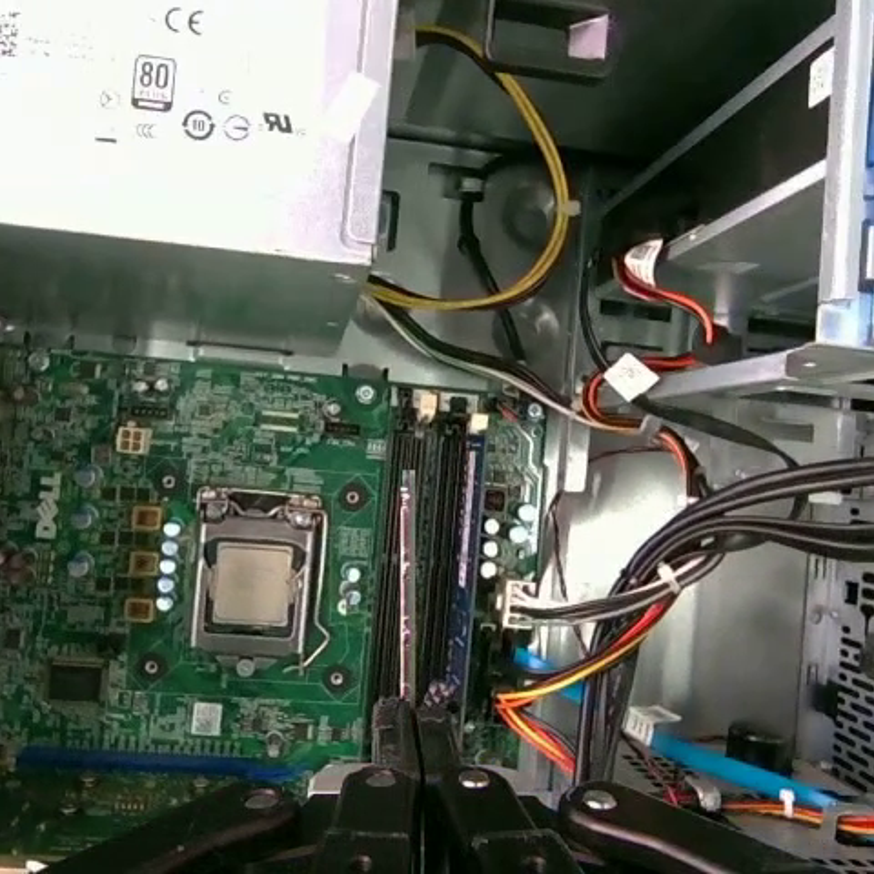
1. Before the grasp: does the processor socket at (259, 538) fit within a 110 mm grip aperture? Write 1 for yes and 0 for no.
1
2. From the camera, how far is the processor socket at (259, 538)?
292 mm
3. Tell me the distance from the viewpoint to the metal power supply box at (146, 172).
156 mm
